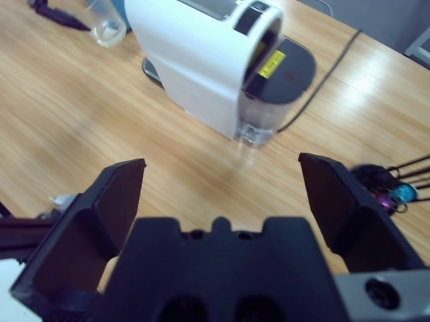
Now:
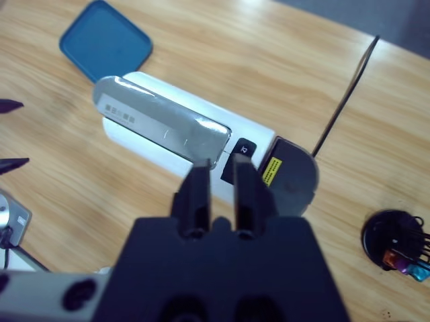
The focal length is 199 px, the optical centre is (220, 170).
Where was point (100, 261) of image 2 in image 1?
[59, 188]
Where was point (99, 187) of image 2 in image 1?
[82, 112]
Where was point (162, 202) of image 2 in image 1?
[149, 135]
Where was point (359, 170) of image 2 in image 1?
[342, 127]
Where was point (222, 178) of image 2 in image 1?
[235, 28]
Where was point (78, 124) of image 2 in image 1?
[77, 54]
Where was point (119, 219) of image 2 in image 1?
[95, 146]
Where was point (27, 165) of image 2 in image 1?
[9, 84]
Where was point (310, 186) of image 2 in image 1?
[308, 76]
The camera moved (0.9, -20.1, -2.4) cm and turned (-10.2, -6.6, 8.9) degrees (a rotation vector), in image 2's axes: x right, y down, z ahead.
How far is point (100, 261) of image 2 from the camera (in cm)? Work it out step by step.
Same point in image 1: (59, 188)
Lens distortion: small
With the camera's turn undone = (59, 188) rotated by (10.2, 6.6, -8.9) degrees = (97, 173)
Disparity in y = 173 − 261 = -88 px
Pixels from centre = 173 − 170 = 3 px
Depth = (focal length × move down − pixels from centre × move ahead) ÷ disparity = (199 × (-20.1) − 3 × (-2.4)) ÷ (-88) = (-3999.9 − (-7.2)) ÷ (-88) = -3992.7 ÷ (-88) = 45.4 cm
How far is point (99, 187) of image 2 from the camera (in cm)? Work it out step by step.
Same point in image 1: (82, 112)
Lens distortion: small
With the camera's turn undone = (82, 112) rotated by (10.2, 6.6, -8.9) degrees = (97, 98)
Disparity in y = 98 − 187 = -89 px
Pixels from centre = 98 − 170 = -72 px
Depth = (focal length × move down − pixels from centre × move ahead) ÷ disparity = (199 × (-20.1) − (-72) × (-2.4)) ÷ (-89) = (-3999.9 − 172.8) ÷ (-89) = -4172.7 ÷ (-89) = 46.9 cm
